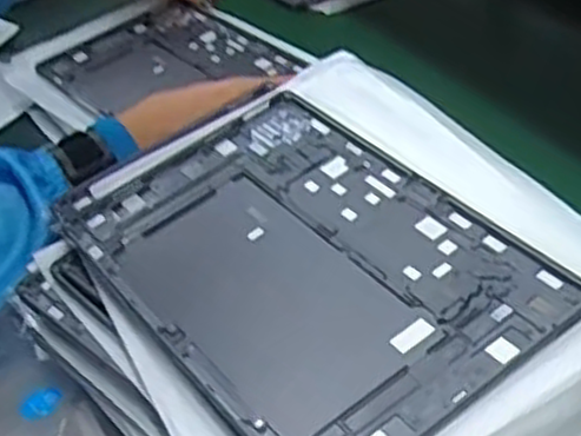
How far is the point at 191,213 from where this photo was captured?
20.49 inches

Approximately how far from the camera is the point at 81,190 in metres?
0.550

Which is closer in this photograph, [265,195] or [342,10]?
[265,195]

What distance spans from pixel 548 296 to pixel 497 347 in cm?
3.7

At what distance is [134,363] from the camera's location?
446 mm

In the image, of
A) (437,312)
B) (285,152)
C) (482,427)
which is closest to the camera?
(482,427)

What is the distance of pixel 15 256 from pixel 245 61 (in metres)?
0.296

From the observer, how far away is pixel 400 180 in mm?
501

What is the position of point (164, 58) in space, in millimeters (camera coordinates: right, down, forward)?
(-113, -143, 829)

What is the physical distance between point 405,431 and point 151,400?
125mm

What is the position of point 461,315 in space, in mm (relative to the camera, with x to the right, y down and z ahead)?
(81, 46, 423)

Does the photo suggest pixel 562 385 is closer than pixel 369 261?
Yes

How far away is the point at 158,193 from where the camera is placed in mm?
536

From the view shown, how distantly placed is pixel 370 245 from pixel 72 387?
0.199 m

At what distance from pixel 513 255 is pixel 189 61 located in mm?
463

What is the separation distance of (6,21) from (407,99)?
0.537 m

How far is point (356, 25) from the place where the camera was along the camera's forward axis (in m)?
0.966

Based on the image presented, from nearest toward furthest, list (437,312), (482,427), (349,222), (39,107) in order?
(482,427) → (437,312) → (349,222) → (39,107)

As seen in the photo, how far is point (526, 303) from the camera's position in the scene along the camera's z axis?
41.9 centimetres

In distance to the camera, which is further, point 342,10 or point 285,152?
point 342,10

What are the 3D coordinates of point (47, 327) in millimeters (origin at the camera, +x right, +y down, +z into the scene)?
(-140, 63, 518)

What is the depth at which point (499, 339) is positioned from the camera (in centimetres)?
40.8

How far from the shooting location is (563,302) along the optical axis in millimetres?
414
